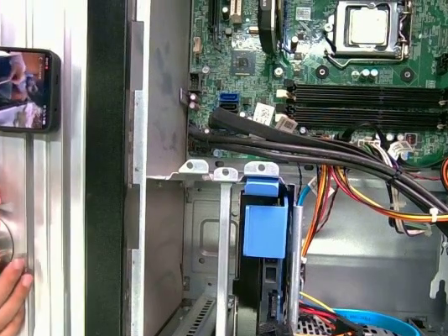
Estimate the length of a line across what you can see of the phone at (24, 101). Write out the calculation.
True span: about 7.9 cm
Endpoints: (24, 49), (24, 131)
Apparent span = 131 - 49 = 82 px
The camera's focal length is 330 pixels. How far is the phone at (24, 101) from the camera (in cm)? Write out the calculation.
Depth = focal length * true span / apparent span = 330 * 7.9 / 82 = 31.8 cm
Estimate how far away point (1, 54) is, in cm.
32.1
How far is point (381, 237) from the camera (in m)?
0.321
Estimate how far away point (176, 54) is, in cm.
27.5
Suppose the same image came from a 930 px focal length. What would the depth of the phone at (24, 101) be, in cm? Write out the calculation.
Depth = focal length * true span / apparent span = 930 * 7.9 / 82 = 89.6 cm
